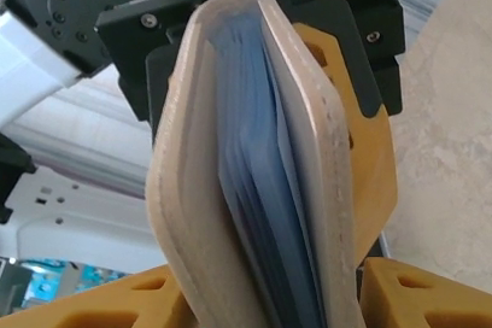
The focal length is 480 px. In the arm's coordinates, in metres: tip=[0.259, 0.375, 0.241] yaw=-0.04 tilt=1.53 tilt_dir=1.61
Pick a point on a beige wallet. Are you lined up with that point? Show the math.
Beige wallet: pixel (192, 223)
Spot straight below the gripper: right of the image
Error right in the image ≈ 0.032 m, ignoring height (the point only appears left of the landing spot because of the viewpoint)
Error up in the image ≈ -0.025 m
Image right, in the arm's axes = (cos(yaw), sin(yaw)) = (cos(-0.04), sin(-0.04)) = (0.999, -0.040)
Image up, in the arm's axes = (-sin(yaw), cos(yaw)) = (0.040, 0.999)
Move = error right × image right + error up × image up = 0.032 × (0.999, -0.040) + (-0.025) × (0.040, 0.999) = (0.031, -0.026) m
Target = tip + move = (0.259, 0.375) + (0.031, -0.026) = (0.290, 0.349) m
Distance to move = √(0.031² + (-0.026)²) = 0.040 m
Lined up (within 0.02 m)? 0.040 ≥ 0.02, so no
